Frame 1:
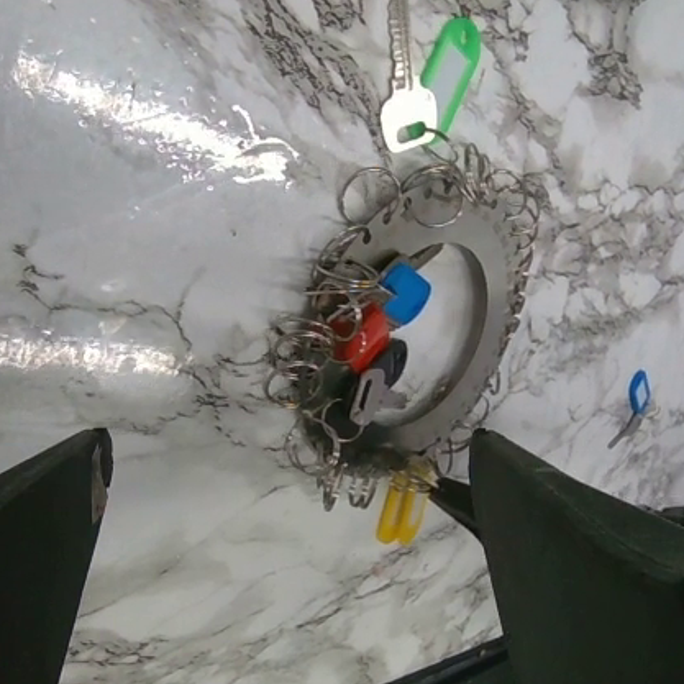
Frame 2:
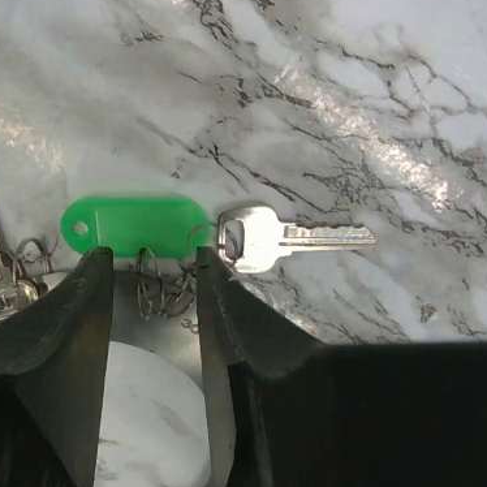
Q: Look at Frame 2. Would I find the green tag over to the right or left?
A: left
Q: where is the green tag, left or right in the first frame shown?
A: right
